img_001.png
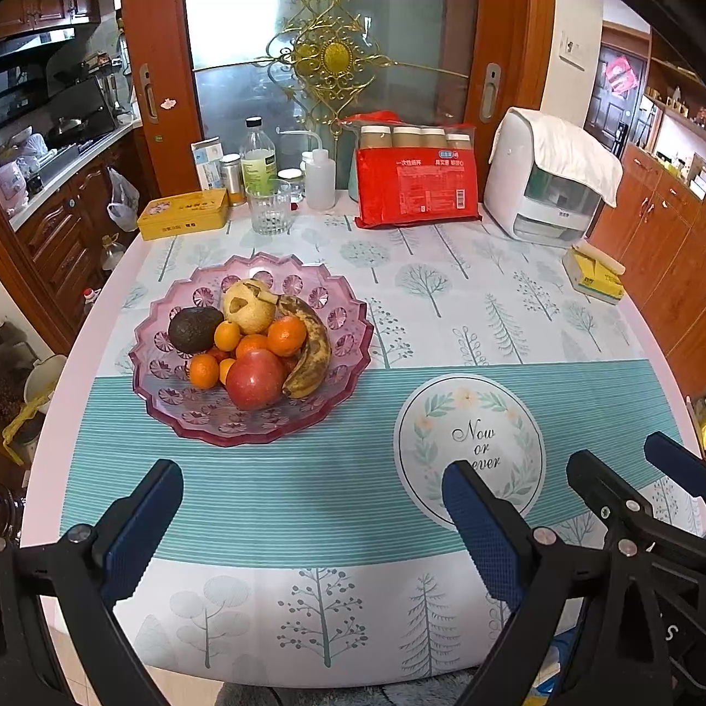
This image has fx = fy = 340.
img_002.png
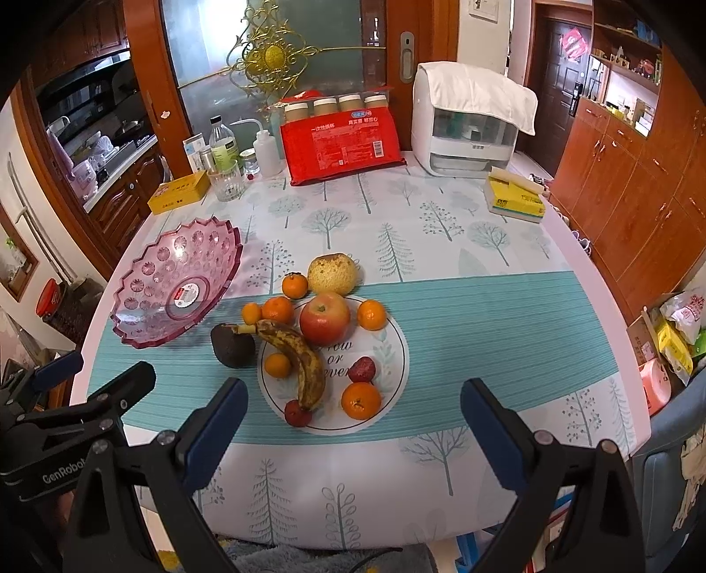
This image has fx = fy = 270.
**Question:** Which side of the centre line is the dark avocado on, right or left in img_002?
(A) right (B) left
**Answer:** (B)

